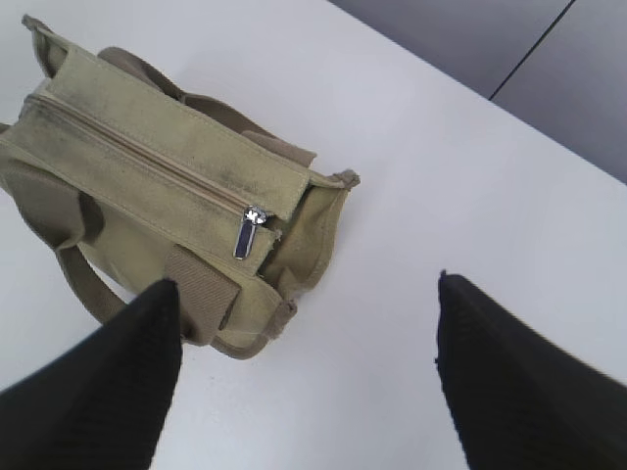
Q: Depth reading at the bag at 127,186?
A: 0.316 metres
